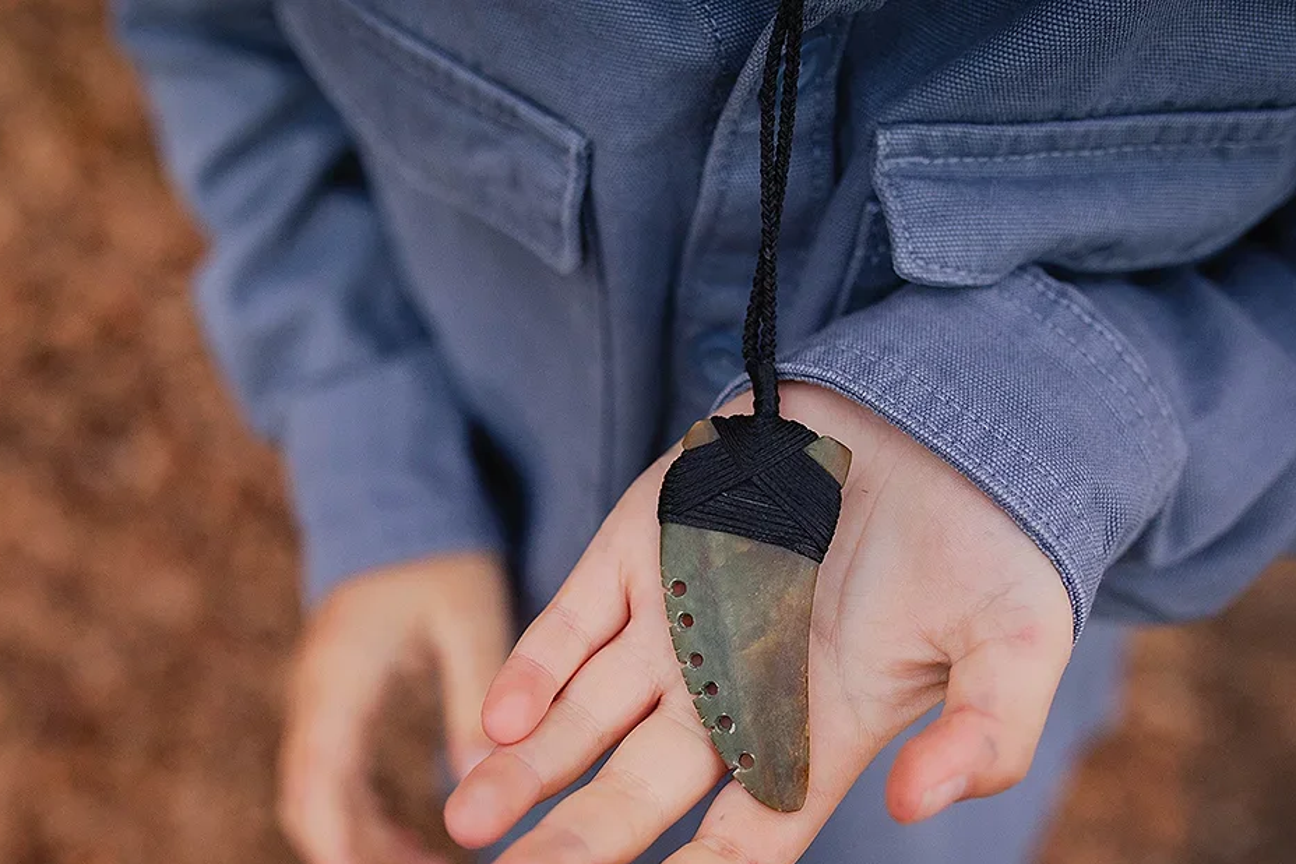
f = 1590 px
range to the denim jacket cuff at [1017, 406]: 33.3 centimeters.
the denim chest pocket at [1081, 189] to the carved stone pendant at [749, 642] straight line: 12.3 centimeters.
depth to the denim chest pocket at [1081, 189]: 34.5 centimeters.
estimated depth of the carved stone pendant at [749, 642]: 33.4 centimeters.
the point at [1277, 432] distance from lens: 36.4 centimeters.
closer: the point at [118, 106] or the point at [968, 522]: The point at [968, 522].
